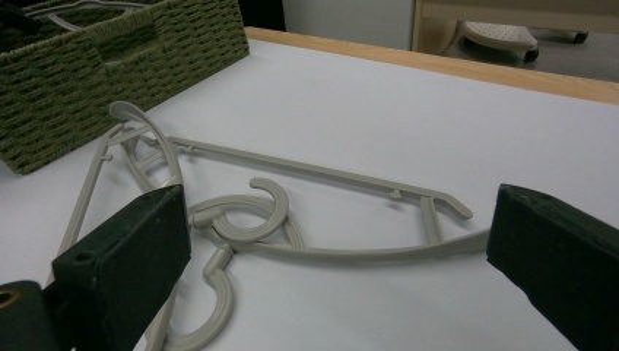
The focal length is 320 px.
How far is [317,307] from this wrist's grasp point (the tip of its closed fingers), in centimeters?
13.0

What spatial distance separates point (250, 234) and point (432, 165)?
0.592ft

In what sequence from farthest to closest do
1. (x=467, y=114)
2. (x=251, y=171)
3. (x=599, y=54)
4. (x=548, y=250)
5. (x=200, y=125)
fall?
(x=599, y=54) > (x=200, y=125) > (x=467, y=114) > (x=251, y=171) > (x=548, y=250)

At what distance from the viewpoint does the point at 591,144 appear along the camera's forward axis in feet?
0.966

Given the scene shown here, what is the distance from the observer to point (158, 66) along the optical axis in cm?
44.3

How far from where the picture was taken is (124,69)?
412 millimetres

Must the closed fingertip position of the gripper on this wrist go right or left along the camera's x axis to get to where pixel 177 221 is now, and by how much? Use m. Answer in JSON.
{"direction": "left", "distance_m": 0.044}

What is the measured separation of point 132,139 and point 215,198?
0.539ft

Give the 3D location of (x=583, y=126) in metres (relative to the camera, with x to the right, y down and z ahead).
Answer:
(0.274, -0.050, 0.314)

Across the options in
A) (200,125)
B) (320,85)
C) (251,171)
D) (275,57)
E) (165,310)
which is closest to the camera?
(165,310)

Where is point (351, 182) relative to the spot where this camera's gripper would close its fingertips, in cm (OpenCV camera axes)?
(3.1, -0.3, 18.3)

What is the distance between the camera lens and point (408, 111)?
0.369 m

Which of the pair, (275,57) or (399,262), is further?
(275,57)

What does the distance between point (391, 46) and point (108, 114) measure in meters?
1.372

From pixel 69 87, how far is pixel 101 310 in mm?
419

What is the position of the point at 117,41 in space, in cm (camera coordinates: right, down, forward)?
(-25.3, -17.8, 41.6)

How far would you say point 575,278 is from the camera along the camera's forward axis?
68 millimetres

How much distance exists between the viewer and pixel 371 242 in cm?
24.8

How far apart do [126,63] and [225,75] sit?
0.466 ft

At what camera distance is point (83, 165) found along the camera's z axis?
37.1cm

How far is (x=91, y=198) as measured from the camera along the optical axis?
32.6cm

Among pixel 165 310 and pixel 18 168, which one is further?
pixel 18 168

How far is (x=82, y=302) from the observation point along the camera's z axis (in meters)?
0.058

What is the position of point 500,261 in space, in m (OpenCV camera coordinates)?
(0.054, 0.024, 0.089)

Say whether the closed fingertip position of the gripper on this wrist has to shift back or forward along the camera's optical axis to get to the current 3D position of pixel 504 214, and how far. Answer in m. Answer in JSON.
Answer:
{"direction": "back", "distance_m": 0.027}

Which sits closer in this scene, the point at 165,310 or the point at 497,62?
the point at 165,310
